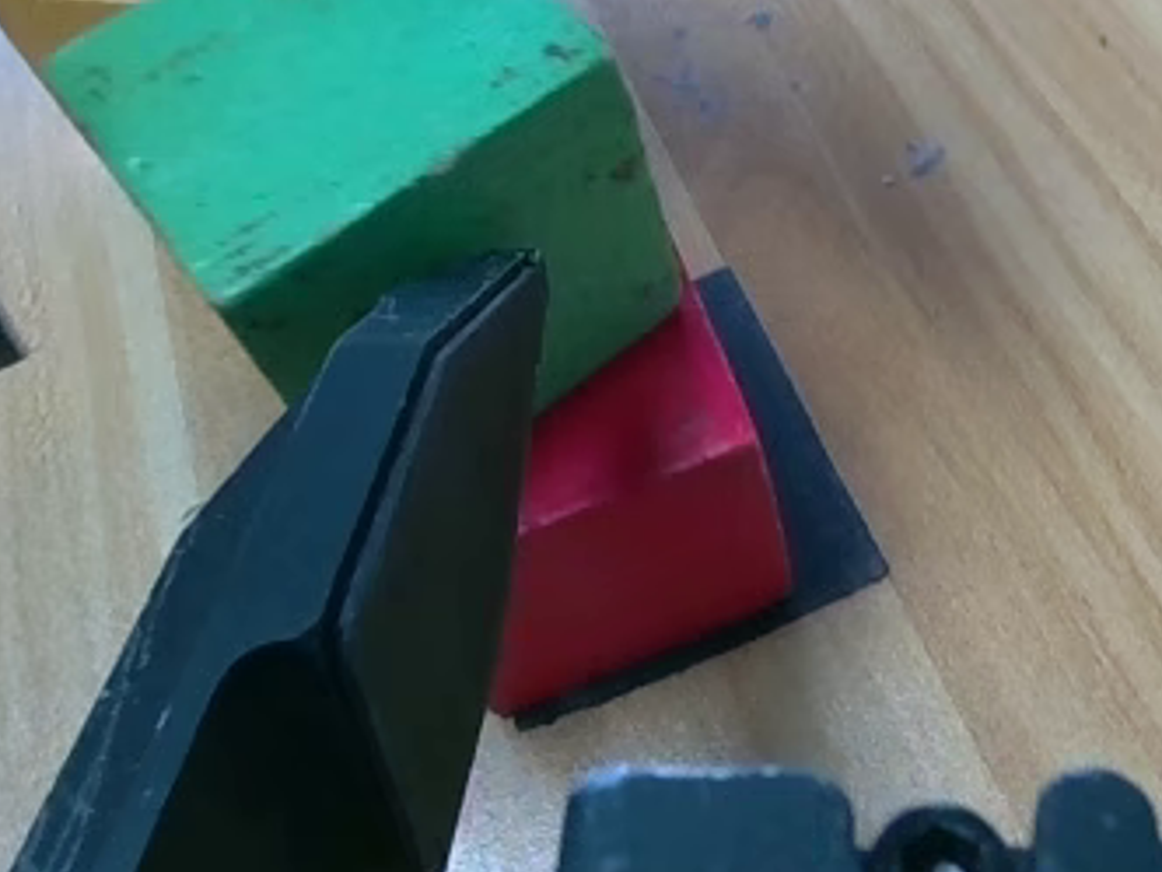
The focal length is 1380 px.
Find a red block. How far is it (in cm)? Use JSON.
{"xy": [652, 544], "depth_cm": 14.7}
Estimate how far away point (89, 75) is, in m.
0.123
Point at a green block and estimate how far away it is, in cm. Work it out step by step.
Pixel: (348, 110)
Edge pixels: (208, 297), (584, 22)
Span in the image = √((584 − 208)² + (297 − 22)²) = 466 px
Actual span ≈ 3.9 cm
Distance = focal length × actual span ÷ span in the image = 1380 × 3.9 ÷ 466 = 11.5 cm
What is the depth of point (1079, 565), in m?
0.169
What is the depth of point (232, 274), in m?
0.107
